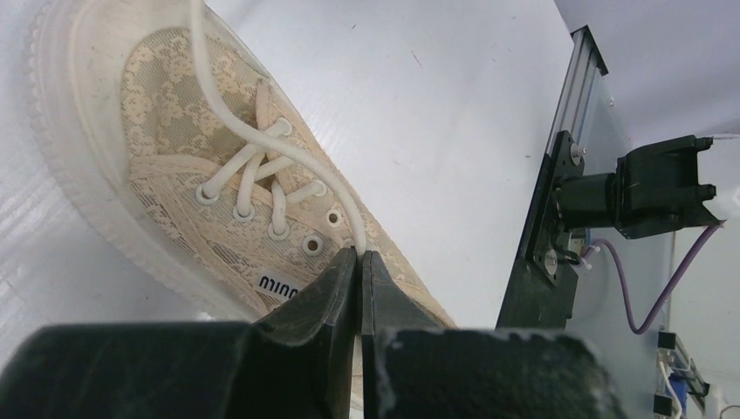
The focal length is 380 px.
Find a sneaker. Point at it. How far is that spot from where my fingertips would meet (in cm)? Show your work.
Where the fingertips would meet: pixel (363, 256), depth ≈ 14.9 cm
Sneaker: pixel (227, 211), depth ≈ 15.1 cm
Forward = object depth − fingertip depth = 15.1 − 14.9 = 0.2 cm
Right of the fingertips ≈ -5.5 cm
Down from the fingertips ≈ -1.7 cm
Distance = √(forward² + right² + down²) = √(0.2² + (-5.5)² + (-1.7)²) = 5.8 cm
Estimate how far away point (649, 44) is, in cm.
54.9
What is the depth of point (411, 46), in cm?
30.9
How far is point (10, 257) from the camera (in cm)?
14.6
